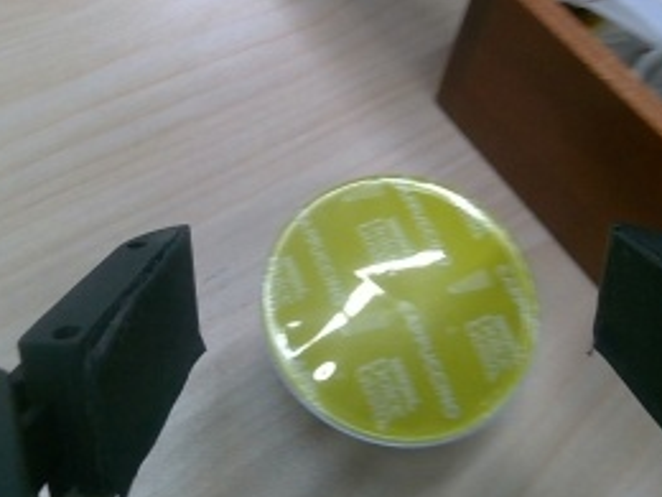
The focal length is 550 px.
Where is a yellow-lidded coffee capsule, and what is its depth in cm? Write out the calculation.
Pixel: (401, 304)
Endpoints: (266, 312), (535, 312)
Span in pixels = 535 − 266 = 269 px
True span ≈ 4.7 cm
Depth = focal length × true span ÷ span in pixels = 550 × 4.7 ÷ 269 = 9.6 cm
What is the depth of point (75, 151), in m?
0.152
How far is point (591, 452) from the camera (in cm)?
13.0
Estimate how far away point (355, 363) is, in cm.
9.7
